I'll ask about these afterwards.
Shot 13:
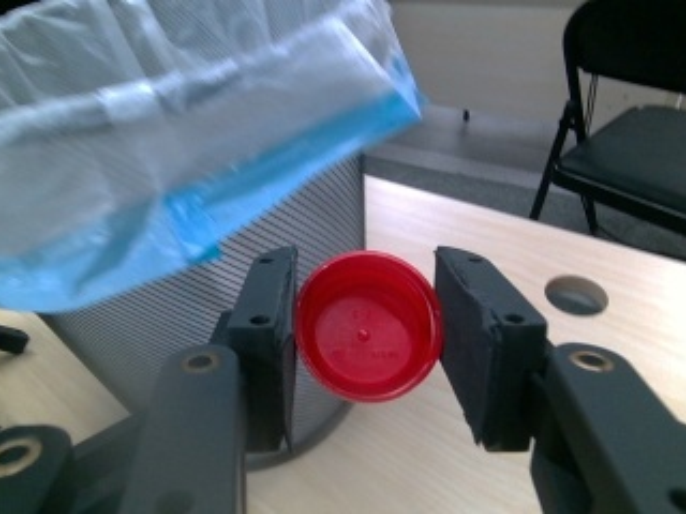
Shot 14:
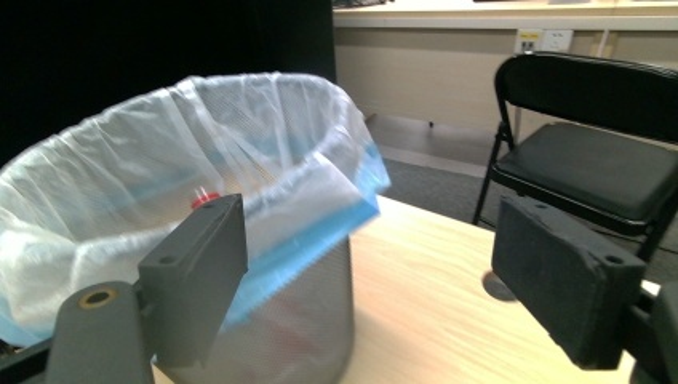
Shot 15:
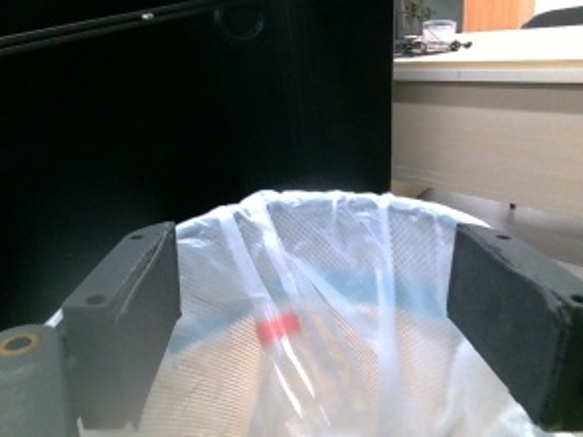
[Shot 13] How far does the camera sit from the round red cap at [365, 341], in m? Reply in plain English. 0.100 meters.
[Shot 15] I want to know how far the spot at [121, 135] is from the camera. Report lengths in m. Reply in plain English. 1.143 meters or so.
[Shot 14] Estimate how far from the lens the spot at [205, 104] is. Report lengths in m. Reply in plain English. 0.343 meters or so.
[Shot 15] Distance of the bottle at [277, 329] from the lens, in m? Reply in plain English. Around 0.332 meters.
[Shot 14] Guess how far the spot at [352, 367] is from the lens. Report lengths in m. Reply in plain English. The spot at [352, 367] sits about 0.371 meters away.
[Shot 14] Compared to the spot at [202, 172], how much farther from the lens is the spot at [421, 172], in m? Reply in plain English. About 1.503 meters further away.
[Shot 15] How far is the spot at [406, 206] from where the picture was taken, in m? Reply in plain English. It's about 0.264 meters away.
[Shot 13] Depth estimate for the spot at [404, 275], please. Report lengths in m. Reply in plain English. 0.098 meters or so.
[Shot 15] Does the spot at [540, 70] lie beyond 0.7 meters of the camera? Yes.
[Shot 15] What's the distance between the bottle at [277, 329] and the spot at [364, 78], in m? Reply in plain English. I get 1.238 meters.
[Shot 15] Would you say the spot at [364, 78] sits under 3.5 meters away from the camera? Yes.
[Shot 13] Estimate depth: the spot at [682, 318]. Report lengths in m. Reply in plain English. 0.386 meters.
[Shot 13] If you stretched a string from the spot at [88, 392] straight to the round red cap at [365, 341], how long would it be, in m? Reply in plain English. Close to 0.378 meters.
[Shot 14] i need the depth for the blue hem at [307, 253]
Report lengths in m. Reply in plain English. Somewhere near 0.183 meters.
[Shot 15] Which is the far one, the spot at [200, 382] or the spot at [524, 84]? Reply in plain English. Probably the spot at [524, 84].
